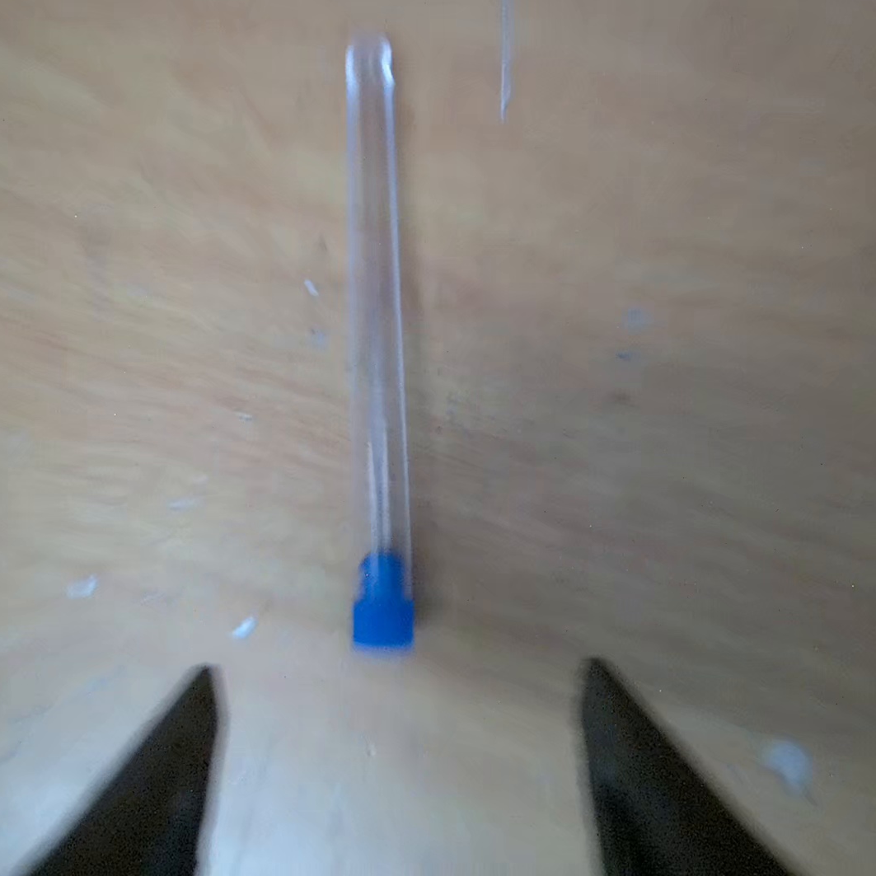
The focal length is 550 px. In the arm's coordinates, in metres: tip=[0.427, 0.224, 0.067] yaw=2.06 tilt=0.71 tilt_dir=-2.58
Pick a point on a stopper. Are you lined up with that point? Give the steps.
Stopper: pixel (382, 602)
Spot straight below the gripper: (402, 642)
Offset right in the picture ≈ -0.006 m
Offset up in the picture ≈ 0.009 m
Picture right, in the arm's axes = (cos(yaw), sin(yaw)) = (cos(2.06), sin(2.06)) = (-0.470, 0.883)
Picture up, in the arm's axes = (-sin(yaw), cos(yaw)) = (-0.883, -0.470)
Move = offset right × picture right + offset up × picture up = -0.006 × (-0.470, 0.883) + 0.009 × (-0.883, -0.470) = (-0.005, -0.010) m
Target = tip + move = (0.427, 0.224) + (-0.005, -0.010) = (0.422, 0.214) m
Distance to move = √((-0.005)² + (-0.010)²) = 0.011 m
Lined up (within 0.02 m)? 0.011 < 0.02, so yes
